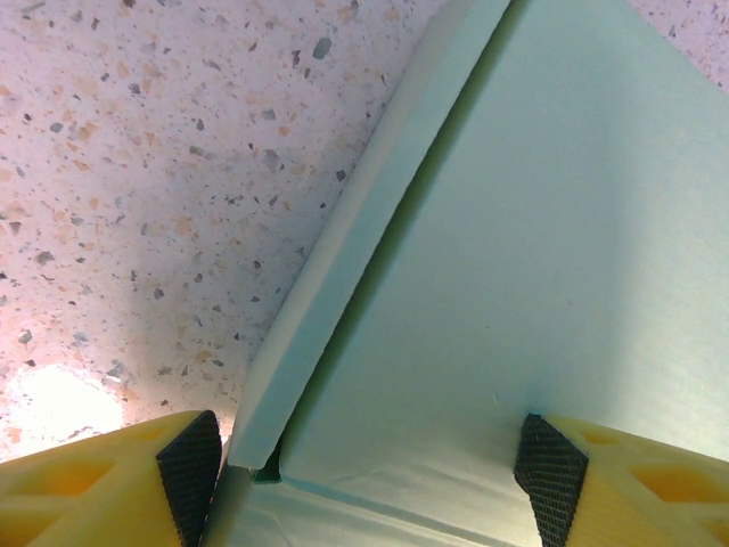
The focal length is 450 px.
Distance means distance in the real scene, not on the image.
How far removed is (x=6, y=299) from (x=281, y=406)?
0.071 meters

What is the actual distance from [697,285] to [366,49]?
9.2cm

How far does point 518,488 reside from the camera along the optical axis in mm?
90

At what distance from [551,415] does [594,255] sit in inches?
1.27

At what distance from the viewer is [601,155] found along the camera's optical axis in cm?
8.2

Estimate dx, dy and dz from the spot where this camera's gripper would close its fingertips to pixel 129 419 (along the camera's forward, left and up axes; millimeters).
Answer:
(13, 58, -1)

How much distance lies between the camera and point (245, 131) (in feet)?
0.335

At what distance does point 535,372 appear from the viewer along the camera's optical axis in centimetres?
8.6

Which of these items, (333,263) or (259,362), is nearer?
(333,263)

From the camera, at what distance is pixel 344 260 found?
0.070 m

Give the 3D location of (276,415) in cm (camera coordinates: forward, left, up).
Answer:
(6.9, 1.4, -2.2)

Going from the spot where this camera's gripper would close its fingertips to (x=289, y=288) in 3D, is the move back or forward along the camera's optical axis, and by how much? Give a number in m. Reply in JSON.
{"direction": "forward", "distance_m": 0.018}

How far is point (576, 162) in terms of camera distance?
0.264 feet

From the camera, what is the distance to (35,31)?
89 mm

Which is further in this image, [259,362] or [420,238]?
[259,362]

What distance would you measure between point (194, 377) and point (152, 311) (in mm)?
19

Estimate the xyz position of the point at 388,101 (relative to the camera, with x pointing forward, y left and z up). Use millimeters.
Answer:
(109, -6, 42)

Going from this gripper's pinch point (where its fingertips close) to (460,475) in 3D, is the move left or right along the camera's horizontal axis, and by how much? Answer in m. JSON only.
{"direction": "right", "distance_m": 0.017}

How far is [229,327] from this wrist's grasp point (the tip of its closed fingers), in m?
0.043

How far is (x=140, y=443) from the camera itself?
0.074 meters

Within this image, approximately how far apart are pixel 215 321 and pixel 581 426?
8.2cm

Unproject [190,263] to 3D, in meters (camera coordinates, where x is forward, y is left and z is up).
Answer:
(0.104, 0.041, 0.002)

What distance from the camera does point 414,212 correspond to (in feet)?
0.238

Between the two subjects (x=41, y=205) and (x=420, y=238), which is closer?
(x=420, y=238)
